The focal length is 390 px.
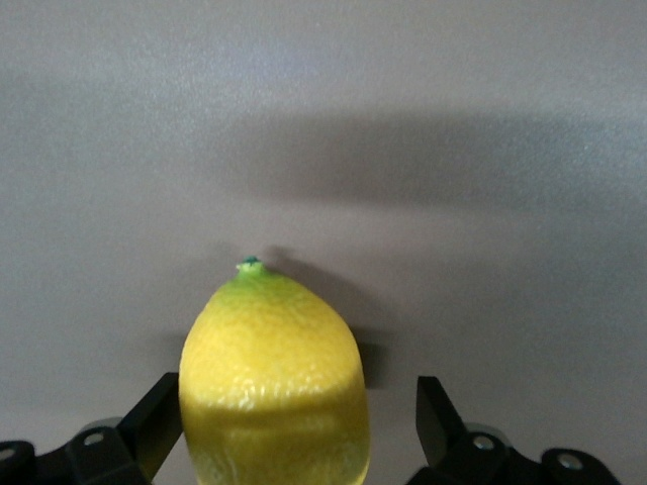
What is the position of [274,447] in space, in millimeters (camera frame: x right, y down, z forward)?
(-14, 55, 108)

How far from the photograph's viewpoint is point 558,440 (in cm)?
17.3

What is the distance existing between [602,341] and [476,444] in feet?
0.304

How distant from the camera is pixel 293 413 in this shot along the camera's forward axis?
4.29 inches

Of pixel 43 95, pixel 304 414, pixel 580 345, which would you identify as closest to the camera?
pixel 304 414

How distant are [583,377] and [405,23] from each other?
157 mm

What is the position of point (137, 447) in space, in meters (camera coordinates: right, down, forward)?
(-0.056, 0.059, 0.115)

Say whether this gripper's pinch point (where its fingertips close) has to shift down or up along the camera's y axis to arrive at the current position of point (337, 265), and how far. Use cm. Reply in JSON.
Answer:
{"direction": "up", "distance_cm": 5.5}

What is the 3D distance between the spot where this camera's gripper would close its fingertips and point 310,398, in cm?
5.7

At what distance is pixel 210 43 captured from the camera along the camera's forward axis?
132 mm

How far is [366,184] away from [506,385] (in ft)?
0.345

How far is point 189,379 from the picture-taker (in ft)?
0.387

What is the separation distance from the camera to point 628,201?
0.469ft

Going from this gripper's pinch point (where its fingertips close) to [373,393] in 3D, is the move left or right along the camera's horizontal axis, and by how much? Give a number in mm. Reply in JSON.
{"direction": "right", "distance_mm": 31}

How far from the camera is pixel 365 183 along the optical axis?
144mm

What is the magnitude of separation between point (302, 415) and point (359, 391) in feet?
0.075

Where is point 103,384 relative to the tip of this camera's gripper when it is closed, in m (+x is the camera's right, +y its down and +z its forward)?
(-0.088, -0.001, 0.007)

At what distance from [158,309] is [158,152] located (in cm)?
6.4

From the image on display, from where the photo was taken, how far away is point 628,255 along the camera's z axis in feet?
0.488

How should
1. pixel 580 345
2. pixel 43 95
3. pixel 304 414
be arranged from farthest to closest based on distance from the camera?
pixel 580 345 > pixel 43 95 > pixel 304 414

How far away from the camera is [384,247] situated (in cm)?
15.0

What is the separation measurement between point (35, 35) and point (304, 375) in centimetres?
14.5

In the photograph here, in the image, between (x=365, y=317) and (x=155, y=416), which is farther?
(x=365, y=317)

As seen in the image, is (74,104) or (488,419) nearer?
(74,104)

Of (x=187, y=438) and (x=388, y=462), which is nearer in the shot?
(x=187, y=438)

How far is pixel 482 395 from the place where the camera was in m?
0.167

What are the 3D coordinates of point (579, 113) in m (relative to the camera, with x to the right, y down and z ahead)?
(0.088, -0.046, 0.135)
